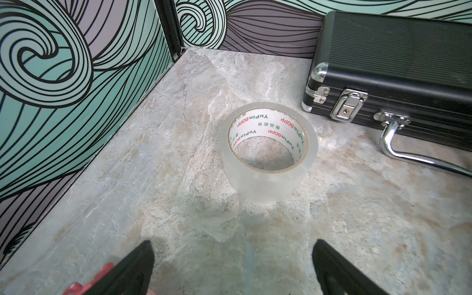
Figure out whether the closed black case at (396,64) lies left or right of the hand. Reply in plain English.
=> In the photo, the closed black case at (396,64) is found to the right of the gripper.
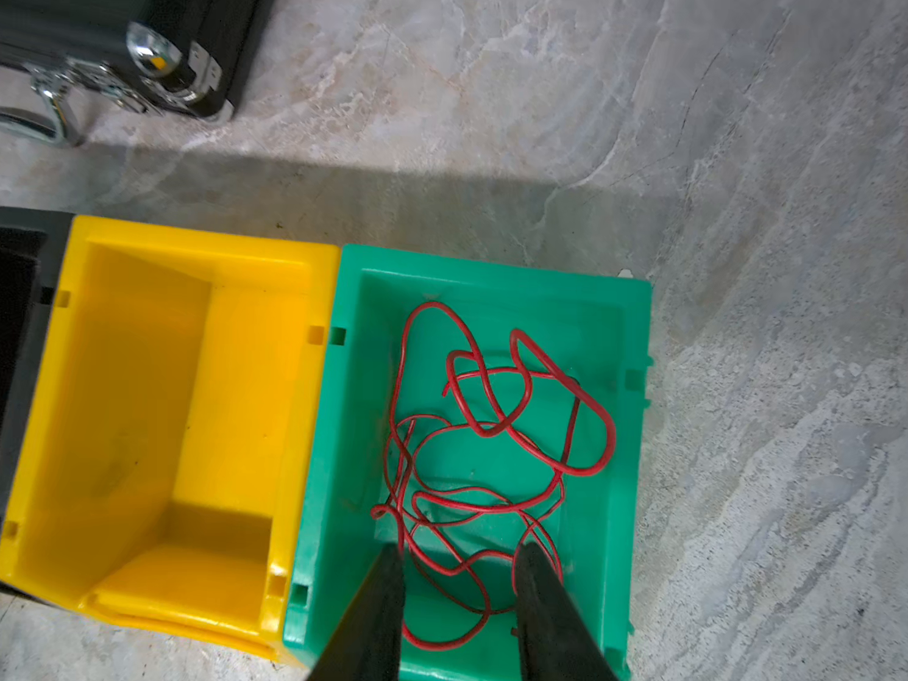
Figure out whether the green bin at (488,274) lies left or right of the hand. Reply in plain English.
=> In the photo, the green bin at (488,274) is found to the right of the gripper.
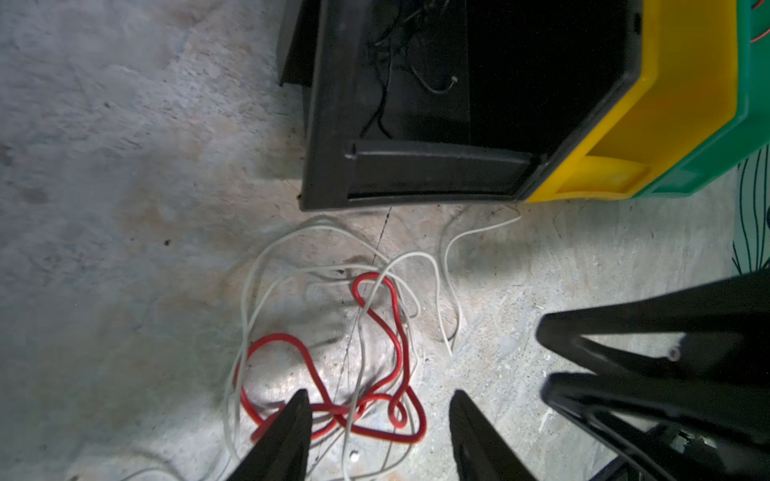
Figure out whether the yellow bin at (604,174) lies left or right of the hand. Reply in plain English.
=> In the photo, the yellow bin at (604,174) is found to the right of the gripper.
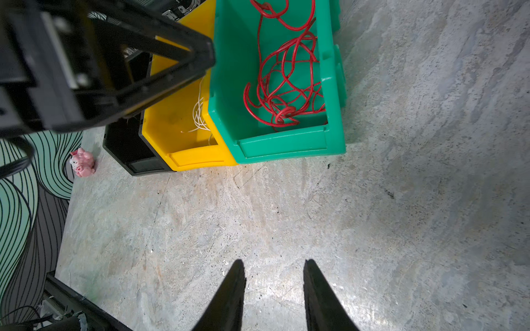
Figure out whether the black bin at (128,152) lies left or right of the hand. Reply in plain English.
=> In the photo, the black bin at (128,152) is found to the left of the gripper.
